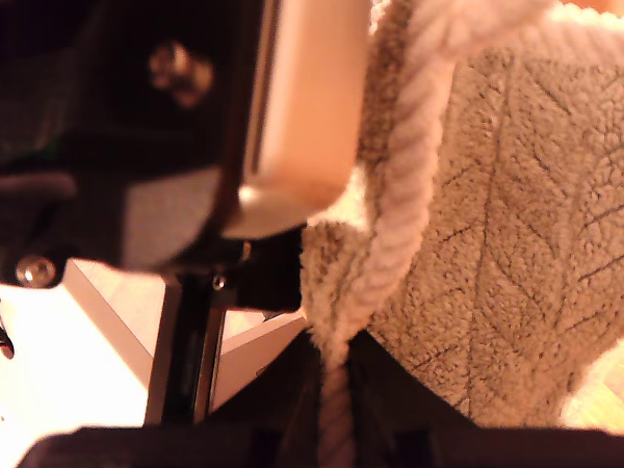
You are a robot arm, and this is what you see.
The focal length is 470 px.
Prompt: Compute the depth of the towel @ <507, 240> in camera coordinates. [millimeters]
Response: about 115 mm

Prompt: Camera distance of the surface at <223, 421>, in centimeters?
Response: about 7.9 cm

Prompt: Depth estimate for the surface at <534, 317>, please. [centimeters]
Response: about 11.6 cm

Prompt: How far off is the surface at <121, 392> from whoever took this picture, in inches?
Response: about 12.5 in

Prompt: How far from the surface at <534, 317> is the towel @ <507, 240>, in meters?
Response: about 0.020 m

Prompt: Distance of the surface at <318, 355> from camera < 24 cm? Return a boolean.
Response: true

